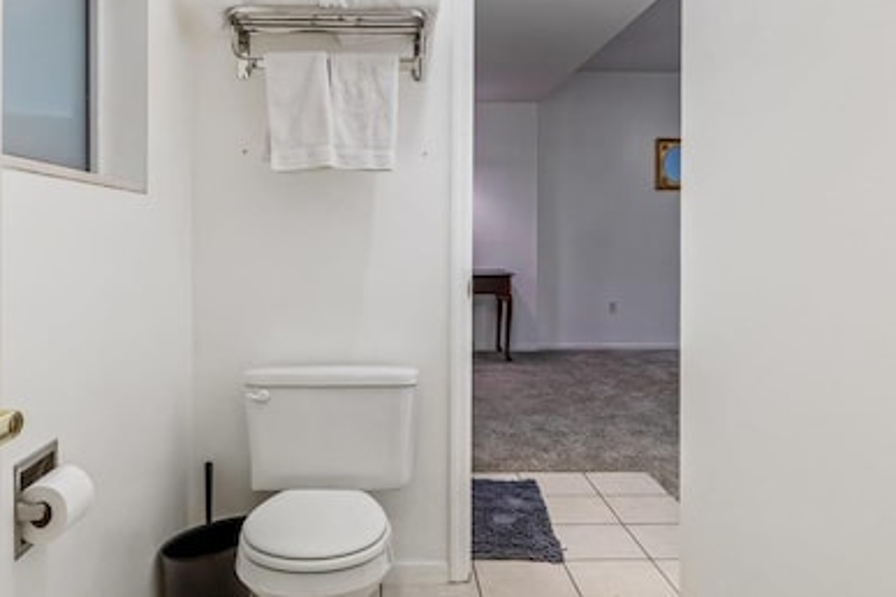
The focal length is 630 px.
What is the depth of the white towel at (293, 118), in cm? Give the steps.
Edge pixels: (294, 52), (300, 171)
True size ≈ 35.0 cm
Apparent size = √((300 - 294)² + (171 - 52)²) = 119 px
Distance = focal length · true size / apparent size = 630 · 35.0 / 119 = 185.3 cm
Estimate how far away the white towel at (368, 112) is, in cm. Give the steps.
Edge pixels: (363, 52), (363, 170)
True size ≈ 34.9 cm
Apparent size = 170 - 52 = 118 px
Distance = focal length · true size / apparent size = 630 · 34.9 / 118 = 186.3 cm
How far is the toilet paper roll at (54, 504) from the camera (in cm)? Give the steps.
Edge pixels: (21, 532), (93, 482)
True size ≈ 15.0 cm
Apparent size = √((93 - 21)² + (532 - 482)²) = 88 px
Distance = focal length · true size / apparent size = 630 · 15.0 / 88 = 107.4 cm
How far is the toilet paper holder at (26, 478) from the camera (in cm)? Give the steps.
Edge pixels: (41, 446), (17, 559)
True size ≈ 19.9 cm
Apparent size = √((41 - 17)² + (559 - 446)²) = 116 px
Distance = focal length · true size / apparent size = 630 · 19.9 / 116 = 108.1 cm
